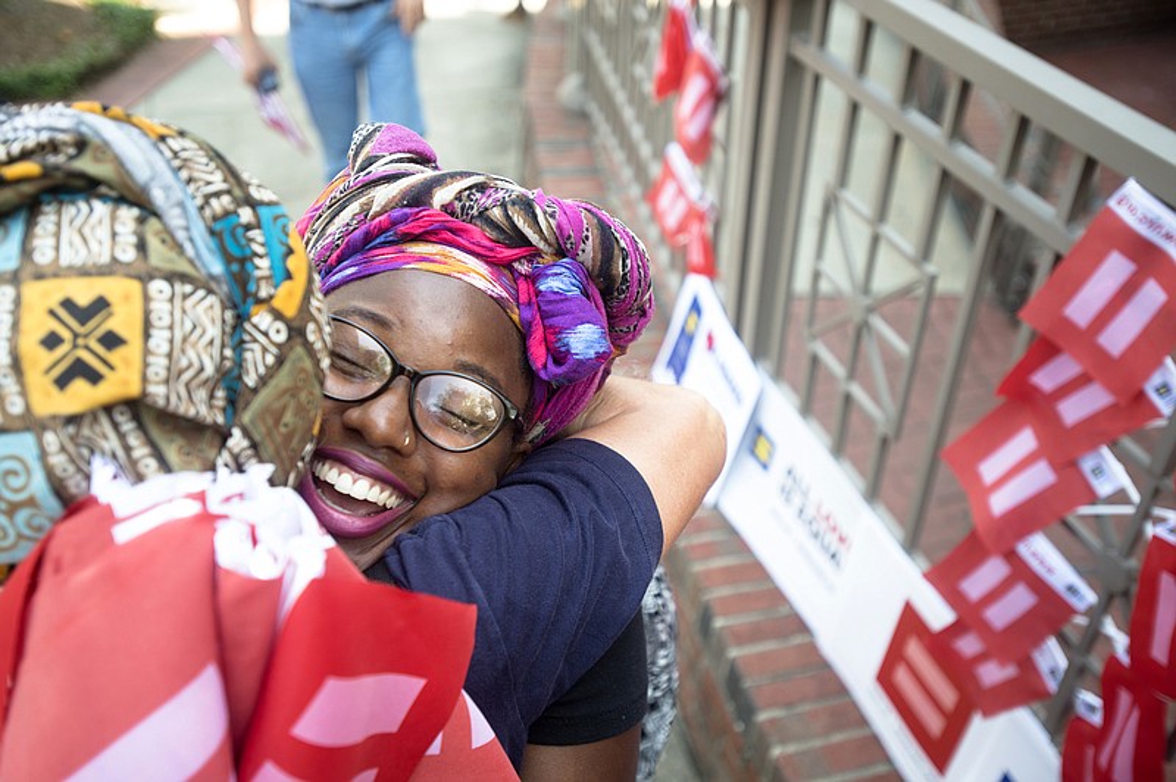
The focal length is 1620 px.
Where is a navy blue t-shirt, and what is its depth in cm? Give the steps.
Pixel: (540, 574)
Opposite edges: (472, 697), (607, 447)
Span in the image = sqrt((607 - 472)**2 + (697 - 447)**2) = 284 px
Physical span ~ 20.8 cm
Depth = focal length * physical span / span in the image = 1620 * 20.8 / 284 = 118.6 cm
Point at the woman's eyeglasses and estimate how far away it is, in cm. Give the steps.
Pixel: (429, 393)
Opposite edges: (331, 350), (499, 429)
Span in the image = sqrt((499 - 331)**2 + (429 - 350)**2) = 186 px
Physical span ~ 14.4 cm
Depth = focal length * physical span / span in the image = 1620 * 14.4 / 186 = 125.4 cm
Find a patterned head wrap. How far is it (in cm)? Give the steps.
Pixel: (496, 256)
Opposite edges: (340, 174), (634, 338)
Span in the image = sqrt((634 - 340)**2 + (338 - 174)**2) = 337 px
Physical span ~ 27.1 cm
Depth = focal length * physical span / span in the image = 1620 * 27.1 / 337 = 130.3 cm
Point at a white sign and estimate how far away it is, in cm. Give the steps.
Pixel: (709, 363)
Opposite edges: (688, 275), (718, 496)
Span in the image = sqrt((718 - 688)**2 + (496 - 275)**2) = 223 px
Physical span ~ 28.4 cm
Depth = focal length * physical span / span in the image = 1620 * 28.4 / 223 = 206.3 cm
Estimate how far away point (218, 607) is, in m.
0.928
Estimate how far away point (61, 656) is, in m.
0.885
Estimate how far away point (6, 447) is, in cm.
91.9
